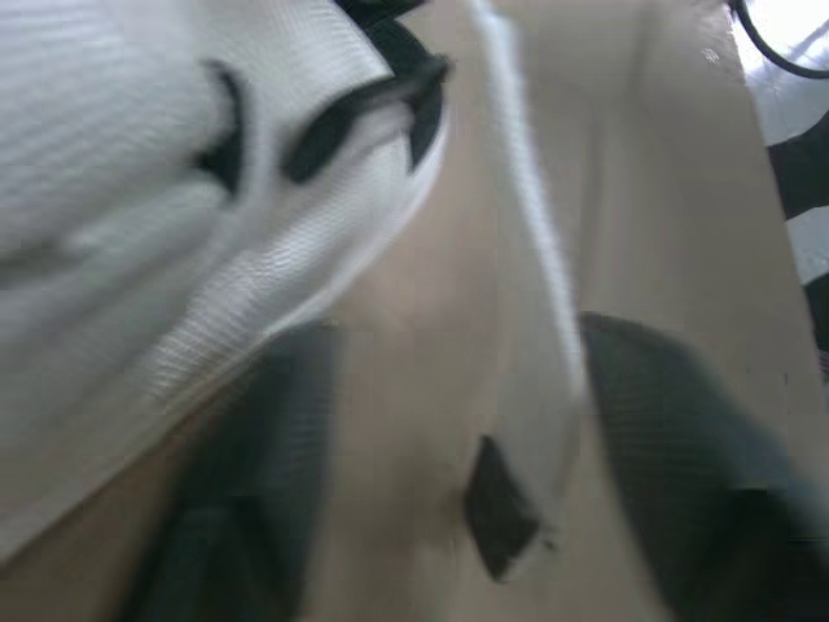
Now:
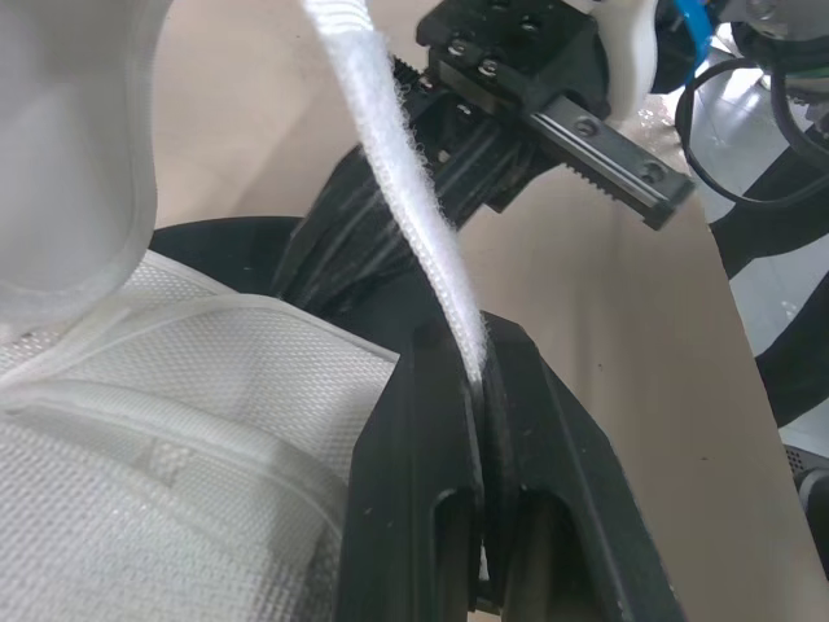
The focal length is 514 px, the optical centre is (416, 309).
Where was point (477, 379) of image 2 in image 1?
moved
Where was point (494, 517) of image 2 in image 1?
on the gripper
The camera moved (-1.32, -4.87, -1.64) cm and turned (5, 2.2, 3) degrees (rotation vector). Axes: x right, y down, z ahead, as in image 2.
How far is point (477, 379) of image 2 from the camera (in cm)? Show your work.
Same point in image 1: it moved, so can't triangulate
Depth ≈ 7.2 cm
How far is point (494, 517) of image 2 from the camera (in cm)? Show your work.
Same point in image 1: it moves with the camera, so can't triangulate
Depth ≈ 6.2 cm
